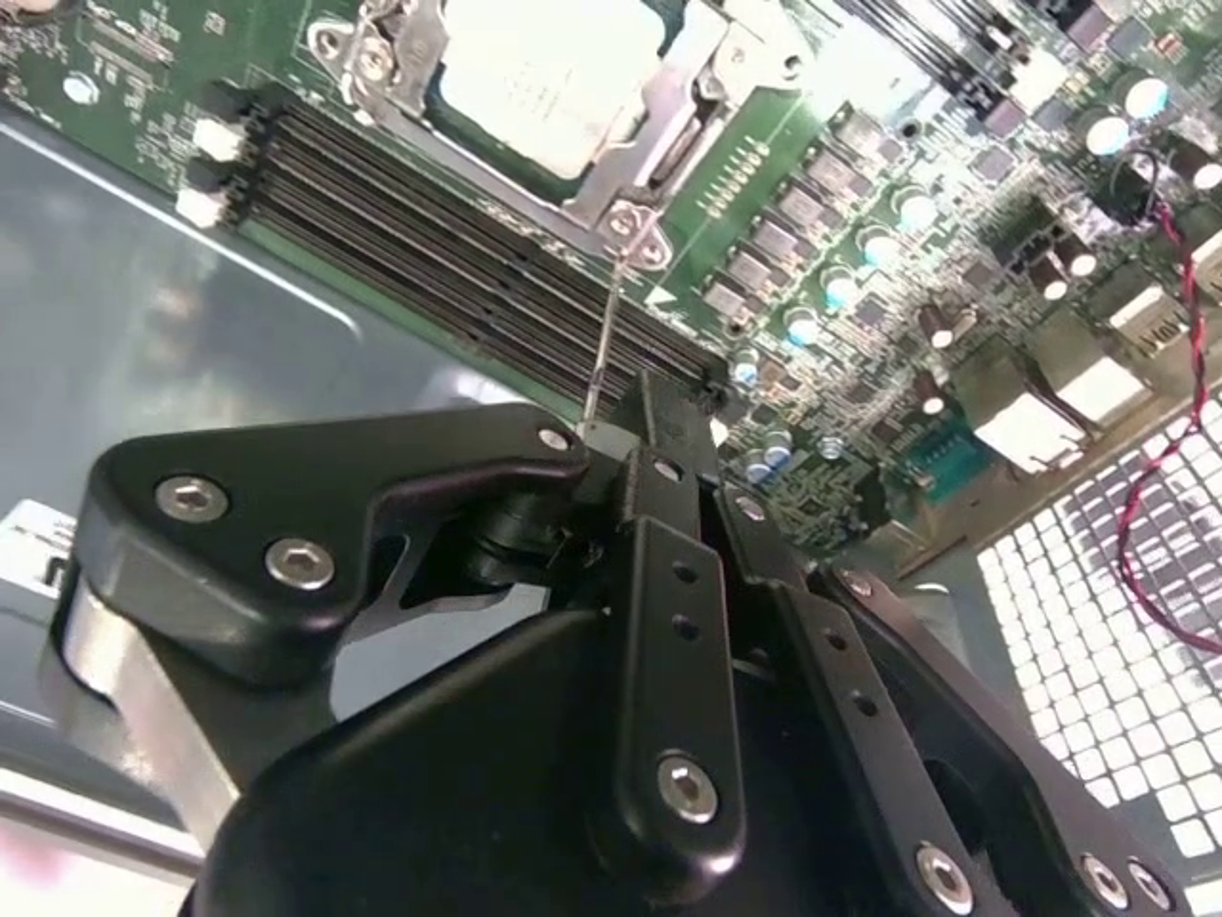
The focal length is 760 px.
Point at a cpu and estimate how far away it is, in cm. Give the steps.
Position in the image: (535, 77)
Edges: (440, 89), (640, 89)
Apparent size = 640 − 440 = 200 px
Real size ≈ 4.7 cm
Depth = focal length × real size / apparent size = 760 × 4.7 / 200 = 17.9 cm
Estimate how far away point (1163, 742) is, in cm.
14.9
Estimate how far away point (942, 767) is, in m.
0.098
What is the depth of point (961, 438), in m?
0.226
